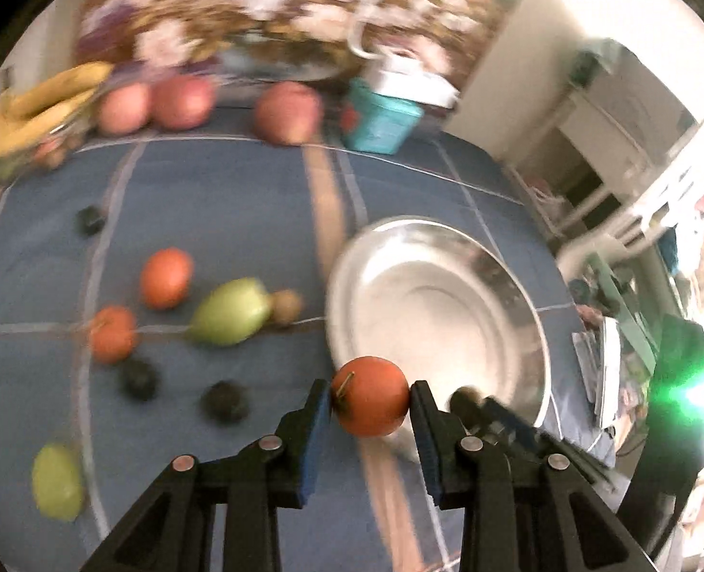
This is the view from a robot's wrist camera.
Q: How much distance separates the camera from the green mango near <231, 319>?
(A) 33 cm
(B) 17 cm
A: B
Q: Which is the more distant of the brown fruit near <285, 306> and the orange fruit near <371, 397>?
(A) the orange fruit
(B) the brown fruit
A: B
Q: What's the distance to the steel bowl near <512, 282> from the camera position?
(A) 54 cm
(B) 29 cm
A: B
